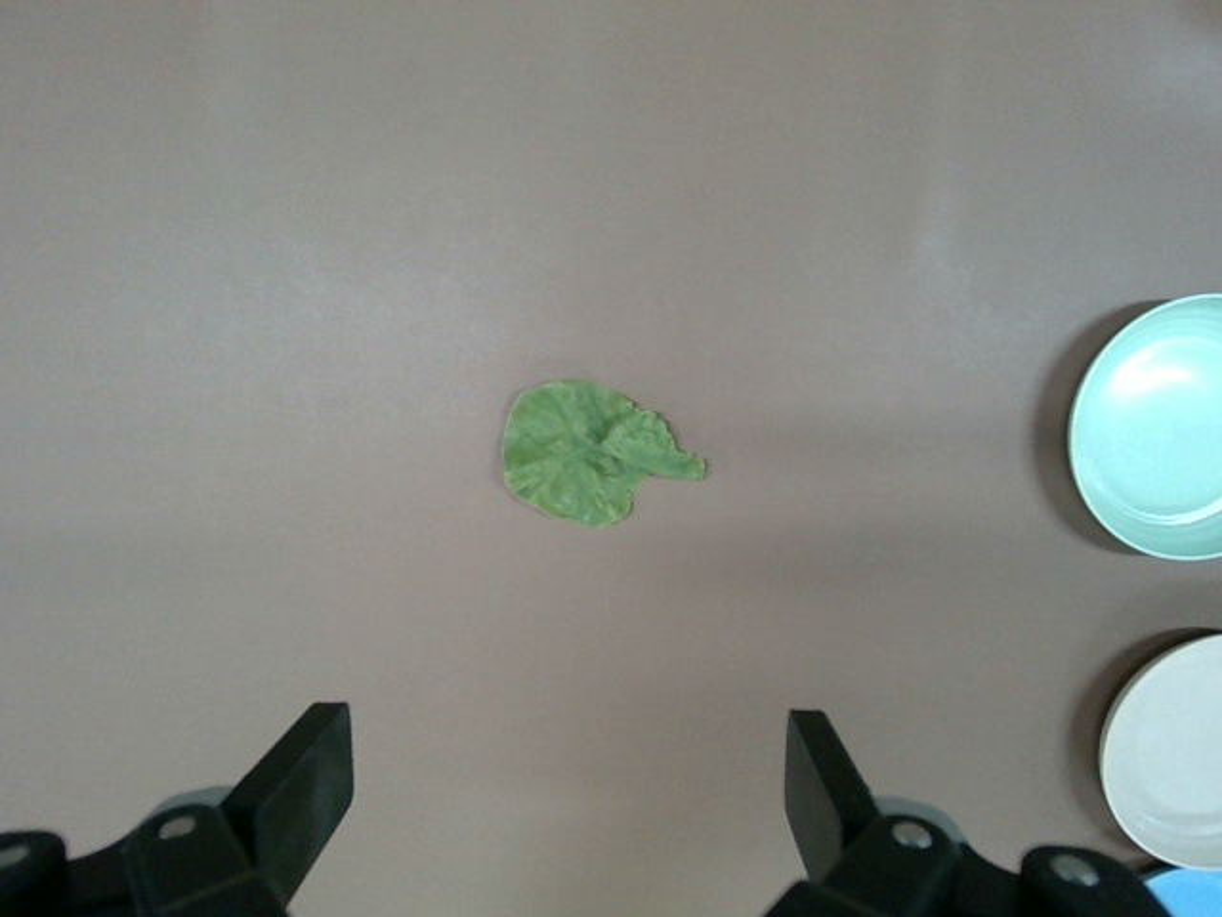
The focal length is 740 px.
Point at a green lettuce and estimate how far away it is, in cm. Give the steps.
Location: (583, 451)
Edges: (580, 523), (622, 396)
Size in the image = √((622 - 580)² + (523 - 396)²) = 134 px
Physical size ≈ 10.0 cm
Depth = focal length · physical size / size in the image = 740 · 10.0 / 134 = 55.2 cm
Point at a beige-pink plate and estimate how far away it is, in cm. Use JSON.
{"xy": [1177, 755], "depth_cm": 58.8}
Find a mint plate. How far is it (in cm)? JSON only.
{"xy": [1161, 430], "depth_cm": 55.8}
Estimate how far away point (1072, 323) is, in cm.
55.3
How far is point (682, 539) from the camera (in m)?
0.566
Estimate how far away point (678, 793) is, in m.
0.591
